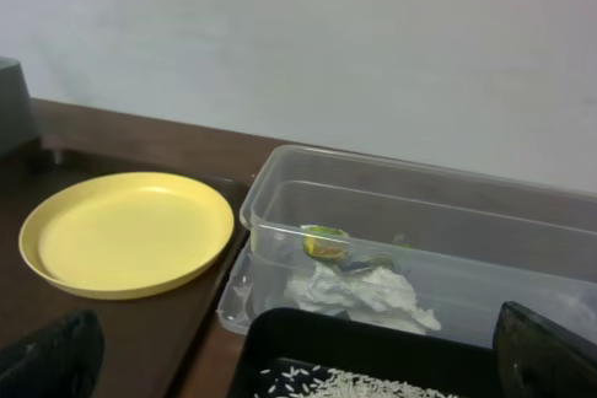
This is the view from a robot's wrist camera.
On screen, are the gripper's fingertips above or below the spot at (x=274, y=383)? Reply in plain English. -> The gripper's fingertips appear above the spot at (x=274, y=383) in the image.
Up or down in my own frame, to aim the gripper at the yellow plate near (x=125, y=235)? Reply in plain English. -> To aim directly at the yellow plate near (x=125, y=235), the end effector must shift, in its own frame, down.
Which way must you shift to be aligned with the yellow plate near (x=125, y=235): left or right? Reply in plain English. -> For alignment with the yellow plate near (x=125, y=235), the direction of travel is left.
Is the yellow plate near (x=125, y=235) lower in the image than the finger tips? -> No.
